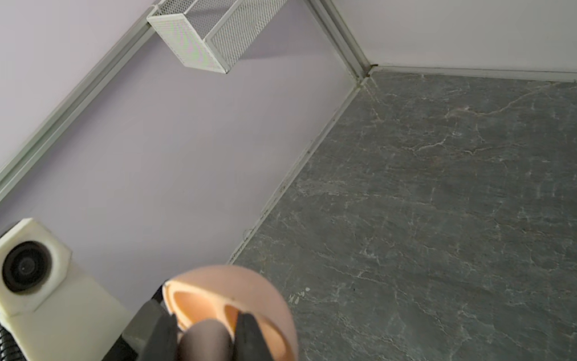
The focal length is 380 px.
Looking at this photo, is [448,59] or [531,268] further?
[448,59]

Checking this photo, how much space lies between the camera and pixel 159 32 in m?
0.56

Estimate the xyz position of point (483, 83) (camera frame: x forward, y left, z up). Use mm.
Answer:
(651, -285, 143)

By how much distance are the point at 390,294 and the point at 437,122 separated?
0.871 feet

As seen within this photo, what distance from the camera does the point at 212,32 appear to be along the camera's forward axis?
485 mm

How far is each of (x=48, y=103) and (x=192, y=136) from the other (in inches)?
9.68

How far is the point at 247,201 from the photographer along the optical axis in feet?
2.48

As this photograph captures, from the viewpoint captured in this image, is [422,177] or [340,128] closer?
[422,177]

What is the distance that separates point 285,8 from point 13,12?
1.587 feet

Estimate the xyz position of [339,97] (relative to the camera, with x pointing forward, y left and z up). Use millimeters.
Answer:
(849, -102, 169)

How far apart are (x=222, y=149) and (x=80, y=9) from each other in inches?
13.03

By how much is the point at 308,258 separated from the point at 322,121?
0.30 meters

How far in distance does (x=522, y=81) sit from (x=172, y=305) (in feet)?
2.10

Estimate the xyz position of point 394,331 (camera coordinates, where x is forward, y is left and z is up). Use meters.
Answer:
(0.513, -0.113, -0.158)

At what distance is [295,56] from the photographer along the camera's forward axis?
763mm

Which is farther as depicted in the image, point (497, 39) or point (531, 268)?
point (497, 39)

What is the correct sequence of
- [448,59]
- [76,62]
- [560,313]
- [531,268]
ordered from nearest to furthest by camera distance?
[560,313] < [531,268] < [76,62] < [448,59]

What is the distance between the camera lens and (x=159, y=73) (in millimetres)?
603

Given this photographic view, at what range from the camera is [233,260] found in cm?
72.0

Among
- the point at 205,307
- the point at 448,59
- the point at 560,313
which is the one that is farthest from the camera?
the point at 448,59

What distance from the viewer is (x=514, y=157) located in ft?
1.84

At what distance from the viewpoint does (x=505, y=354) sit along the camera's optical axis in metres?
0.45

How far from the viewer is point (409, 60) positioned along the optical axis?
30.34 inches
